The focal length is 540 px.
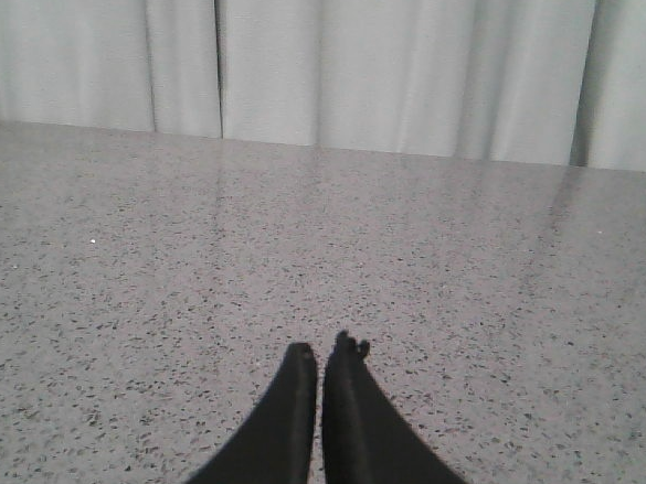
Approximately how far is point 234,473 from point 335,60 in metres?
0.56

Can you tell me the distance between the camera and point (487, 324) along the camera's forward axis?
30.6 cm

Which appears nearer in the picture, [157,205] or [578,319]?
[578,319]

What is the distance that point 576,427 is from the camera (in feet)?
0.78

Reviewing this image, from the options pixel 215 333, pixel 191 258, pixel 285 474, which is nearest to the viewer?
pixel 285 474

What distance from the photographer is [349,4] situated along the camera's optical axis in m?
0.56

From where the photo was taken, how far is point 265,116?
588mm

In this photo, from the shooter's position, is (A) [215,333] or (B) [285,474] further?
(A) [215,333]

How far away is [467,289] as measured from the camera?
341 millimetres

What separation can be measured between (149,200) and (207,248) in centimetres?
9.6

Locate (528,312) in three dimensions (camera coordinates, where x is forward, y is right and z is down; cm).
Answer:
(32.1, 12.0, 4.1)

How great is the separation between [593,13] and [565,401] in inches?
19.36

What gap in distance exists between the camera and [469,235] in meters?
0.42

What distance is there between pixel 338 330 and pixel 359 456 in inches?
8.42

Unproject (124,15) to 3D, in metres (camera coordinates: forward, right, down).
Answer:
(0.529, -0.194, -0.221)

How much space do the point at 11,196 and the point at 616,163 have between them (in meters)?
0.61

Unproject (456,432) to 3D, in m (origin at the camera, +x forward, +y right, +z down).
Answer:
(0.229, 0.055, 0.079)

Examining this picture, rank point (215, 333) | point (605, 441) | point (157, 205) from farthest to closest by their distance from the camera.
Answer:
1. point (157, 205)
2. point (215, 333)
3. point (605, 441)

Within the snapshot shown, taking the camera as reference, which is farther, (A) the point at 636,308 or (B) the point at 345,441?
(A) the point at 636,308

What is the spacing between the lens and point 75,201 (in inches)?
16.14

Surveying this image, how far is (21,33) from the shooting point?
53.6 cm

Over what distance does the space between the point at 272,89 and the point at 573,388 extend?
1.396 feet

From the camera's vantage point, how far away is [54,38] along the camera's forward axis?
1.763ft
